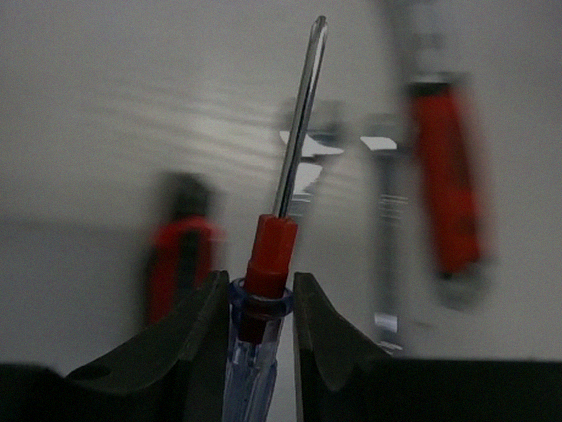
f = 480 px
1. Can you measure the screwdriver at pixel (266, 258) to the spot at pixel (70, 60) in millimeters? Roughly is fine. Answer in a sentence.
The segment joining the screwdriver at pixel (266, 258) and the spot at pixel (70, 60) has a length of 109mm.
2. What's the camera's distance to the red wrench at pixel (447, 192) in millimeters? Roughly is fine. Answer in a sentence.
From the viewpoint of this photo, the red wrench at pixel (447, 192) is 246mm away.
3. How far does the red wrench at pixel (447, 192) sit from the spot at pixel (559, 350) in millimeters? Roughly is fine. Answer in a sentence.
The Euclidean distance from the spot at pixel (559, 350) to the red wrench at pixel (447, 192) measures 172mm.
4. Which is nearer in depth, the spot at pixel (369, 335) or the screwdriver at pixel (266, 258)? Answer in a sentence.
Comparing the spot at pixel (369, 335) with the screwdriver at pixel (266, 258), the nearer to the camera is the screwdriver at pixel (266, 258).
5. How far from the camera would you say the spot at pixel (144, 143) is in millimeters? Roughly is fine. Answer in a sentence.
The image puts the spot at pixel (144, 143) at a depth of 191mm.
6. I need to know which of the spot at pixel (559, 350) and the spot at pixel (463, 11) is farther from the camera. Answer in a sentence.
Of the spot at pixel (559, 350) and the spot at pixel (463, 11), the more distant from the viewpoint is the spot at pixel (559, 350).
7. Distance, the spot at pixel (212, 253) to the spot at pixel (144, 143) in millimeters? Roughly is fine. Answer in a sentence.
The spot at pixel (212, 253) and the spot at pixel (144, 143) are 52mm apart.
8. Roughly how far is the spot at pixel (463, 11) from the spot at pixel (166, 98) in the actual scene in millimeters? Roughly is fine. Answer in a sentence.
Measured in 3D, the distance from the spot at pixel (463, 11) to the spot at pixel (166, 98) is 162mm.
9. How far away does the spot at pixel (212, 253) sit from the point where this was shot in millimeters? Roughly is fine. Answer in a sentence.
The spot at pixel (212, 253) lies at roughly 195mm from the camera.
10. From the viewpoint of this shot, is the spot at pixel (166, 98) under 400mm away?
yep
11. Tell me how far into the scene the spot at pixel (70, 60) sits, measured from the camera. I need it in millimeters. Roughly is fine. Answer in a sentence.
The camera's distance to the spot at pixel (70, 60) comes out to 176mm.
